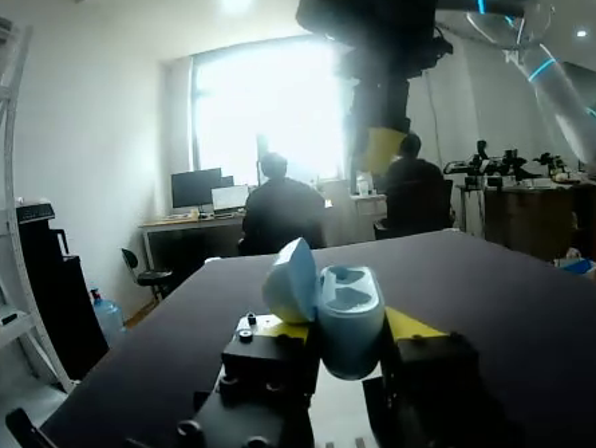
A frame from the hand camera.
Please identify which of the spot at (269, 314) and the spot at (433, 148) is nearest the camera.
Answer: the spot at (269, 314)
camera to the spot at (239, 154) longer than camera to the spot at (114, 272)? (Y/N)
Answer: Y
Estimate the real-world distance between the spot at (114, 272) and the spot at (433, 148). [centimetres] Round it. Say it as you would aloud.
Answer: three hundred thirty-two centimetres
Is the spot at (509, 344) or the spot at (496, 148) the nearer one?
Answer: the spot at (509, 344)
Please compute the straight-line distance between the spot at (496, 148) and the spot at (269, 314). [centimetres] Round it. Say it as you would aloud.
Answer: three hundred three centimetres
Say the depth of the spot at (227, 171). [centimetres] Round it. Say it as you would aloud.
Answer: two hundred eighty-nine centimetres
Measure how far the spot at (239, 154) and the spot at (509, 344) are from each other. [centimetres] Round it. Say it as you would aloud.
Answer: two hundred eighty-nine centimetres
